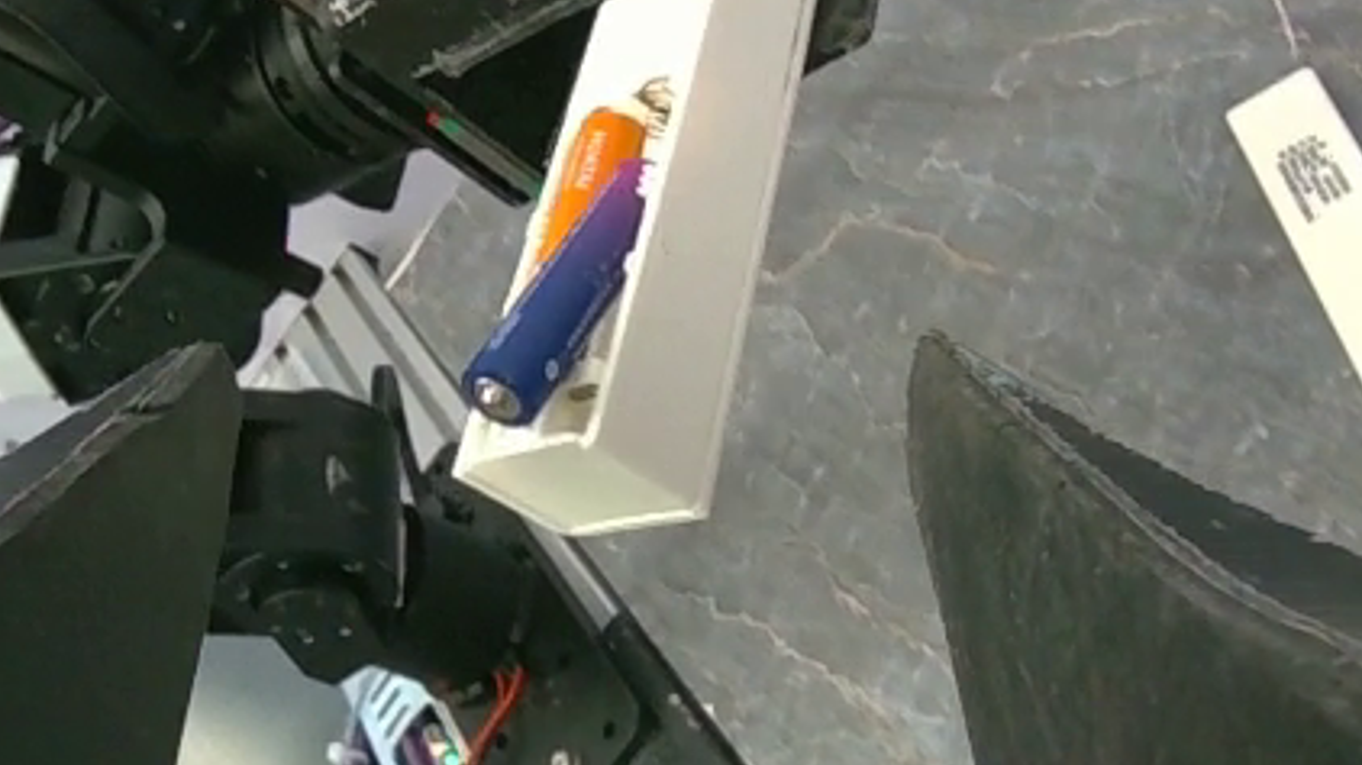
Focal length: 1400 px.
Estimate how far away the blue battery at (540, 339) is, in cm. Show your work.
Physical size ≈ 3.6 cm
Endpoints: (485, 415), (642, 199)
Apparent size = √((642 − 485)² + (415 − 199)²) = 267 px
Depth = focal length × physical size / apparent size = 1400 × 3.6 / 267 = 18.9 cm
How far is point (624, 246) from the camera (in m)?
0.185
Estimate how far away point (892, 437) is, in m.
0.482
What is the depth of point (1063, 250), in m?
0.468
